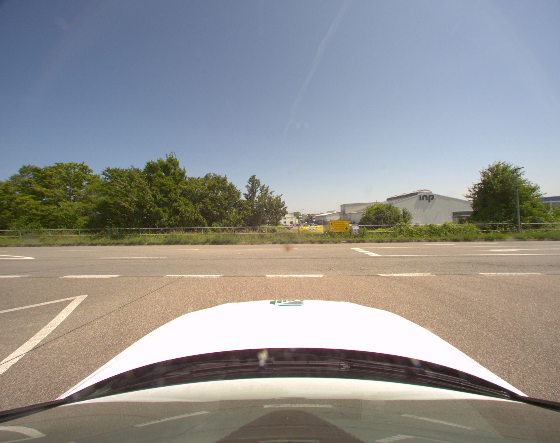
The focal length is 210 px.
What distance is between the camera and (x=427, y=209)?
167 ft

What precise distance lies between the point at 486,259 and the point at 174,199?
79.9 feet

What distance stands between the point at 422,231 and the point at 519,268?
13051mm

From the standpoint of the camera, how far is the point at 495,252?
9.56 metres

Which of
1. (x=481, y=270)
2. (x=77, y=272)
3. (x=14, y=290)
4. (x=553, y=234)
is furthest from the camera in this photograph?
(x=553, y=234)

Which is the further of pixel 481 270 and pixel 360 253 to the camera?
pixel 360 253

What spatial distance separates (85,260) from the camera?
901 cm

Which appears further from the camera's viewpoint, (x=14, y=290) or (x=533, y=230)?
(x=533, y=230)

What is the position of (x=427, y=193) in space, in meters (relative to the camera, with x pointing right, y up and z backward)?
(34.70, 6.46, -50.81)

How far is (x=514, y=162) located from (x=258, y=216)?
2500 cm

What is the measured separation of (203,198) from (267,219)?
709 cm

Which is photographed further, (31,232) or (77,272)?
(31,232)

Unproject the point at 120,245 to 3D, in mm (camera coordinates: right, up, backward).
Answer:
(-12969, -1955, -16633)

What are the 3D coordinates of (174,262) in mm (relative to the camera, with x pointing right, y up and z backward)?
(-4296, -1632, -8260)

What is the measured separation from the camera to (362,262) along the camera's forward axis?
7.69 metres

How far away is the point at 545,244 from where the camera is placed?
12.8 meters

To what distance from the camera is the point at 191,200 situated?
77.4 feet

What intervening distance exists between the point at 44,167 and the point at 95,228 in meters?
12.4

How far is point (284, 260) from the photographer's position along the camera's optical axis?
821 centimetres

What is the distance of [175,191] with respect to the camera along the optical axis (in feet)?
74.1

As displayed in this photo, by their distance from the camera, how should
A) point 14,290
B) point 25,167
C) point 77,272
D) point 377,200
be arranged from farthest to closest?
point 377,200, point 25,167, point 77,272, point 14,290

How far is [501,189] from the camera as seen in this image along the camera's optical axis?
19012 millimetres

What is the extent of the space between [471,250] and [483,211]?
1494 cm
